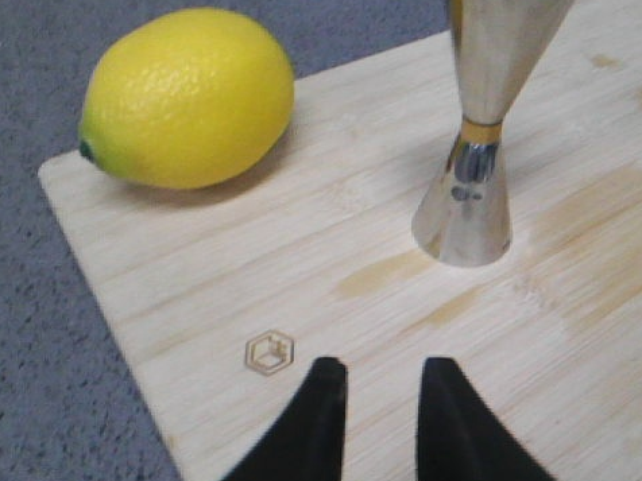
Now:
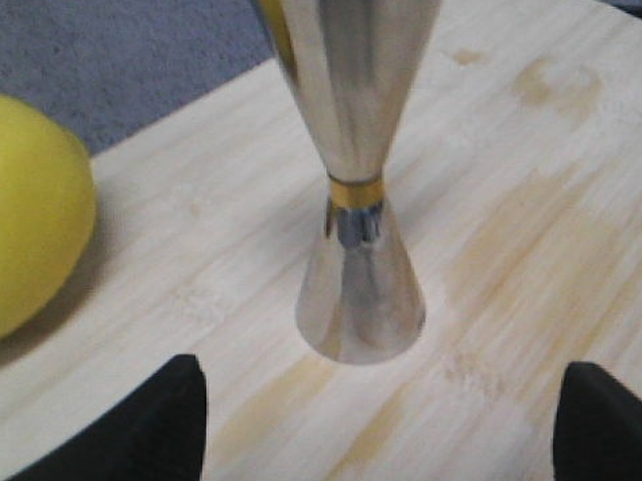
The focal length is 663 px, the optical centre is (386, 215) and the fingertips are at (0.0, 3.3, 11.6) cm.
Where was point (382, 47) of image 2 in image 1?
[522, 28]
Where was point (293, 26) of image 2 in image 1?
[463, 3]
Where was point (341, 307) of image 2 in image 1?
[448, 220]
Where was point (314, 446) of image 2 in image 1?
[406, 305]
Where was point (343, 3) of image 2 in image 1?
out of view
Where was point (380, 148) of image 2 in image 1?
[504, 102]
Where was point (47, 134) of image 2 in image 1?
[274, 52]
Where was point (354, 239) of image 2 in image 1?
[468, 167]
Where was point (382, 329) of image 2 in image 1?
[474, 243]
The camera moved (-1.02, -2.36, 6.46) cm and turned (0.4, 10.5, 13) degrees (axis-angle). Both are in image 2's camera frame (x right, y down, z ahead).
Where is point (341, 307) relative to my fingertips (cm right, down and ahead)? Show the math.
Same point in image 1: (448, 220)
Lens distortion: small
Without the rotation = (448, 220) rotated by (-0.4, -10.5, -13) degrees = (327, 224)
Disparity in y = 224 - 307 = -83 px
Pixels from centre = 224 - 215 = 9 px
Depth = (focal length × move down - pixels from centre × move ahead) / disparity = (663 × (-2.36) - 9 × 6.46) / (-83) = (-1564.68 - 58.14) / (-83) = -1622.82 / (-83) = 19.6 cm
Right of the camera = (x - centre x) × depth / focal length = (341 - 386) × 19.6 / 663 = -1.3 cm
Down from the camera = (y - centre y) × depth / focal length = (307 - 215) × 19.6 / 663 = 2.7 cm
From the fingertips = (right, down, depth) - fingertips = (-1.3, 2.7, 19.6) - (0.0, 3.3, 11.6) = (-1.3, -0.6, 8.0) cm
If I closed now, would that point be between the fingertips? no
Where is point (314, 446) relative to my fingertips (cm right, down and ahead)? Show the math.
Same point in image 1: (406, 305)
Lens distortion: small
Without the rotation = (406, 305) rotated by (-0.4, -10.5, -13) degrees = (305, 317)
Disparity in y = 317 - 446 = -129 px
Pixels from centre = 317 - 215 = 102 px
Depth = (focal length × move down - pixels from centre × move ahead) / disparity = (663 × (-2.36) - 102 × 6.46) / (-129) = (-1564.68 - 658.92) / (-129) = -2223.6 / (-129) = 17.2 cm
Right of the camera = (x - centre x) × depth / focal length = (314 - 386) × 17.2 / 663 = -1.9 cm
Down from the camera = (y - centre y) × depth / focal length = (446 - 215) × 17.2 / 663 = 6.0 cm
From the fingertips = (right, down, depth) - fingertips = (-1.9, 6.0, 17.2) - (0.0, 3.3, 11.6) = (-1.9, 2.7, 5.6) cm
If I closed now, would that point be between the fingertips? no
